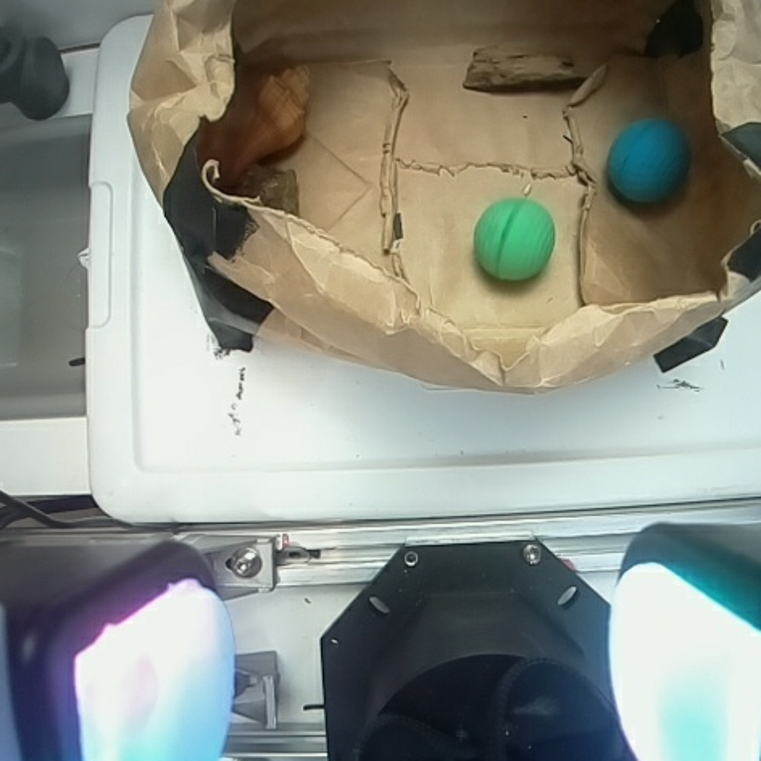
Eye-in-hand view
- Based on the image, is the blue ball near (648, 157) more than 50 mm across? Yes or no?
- no
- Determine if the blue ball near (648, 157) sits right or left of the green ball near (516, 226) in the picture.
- right
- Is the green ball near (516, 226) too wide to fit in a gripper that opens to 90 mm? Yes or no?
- no
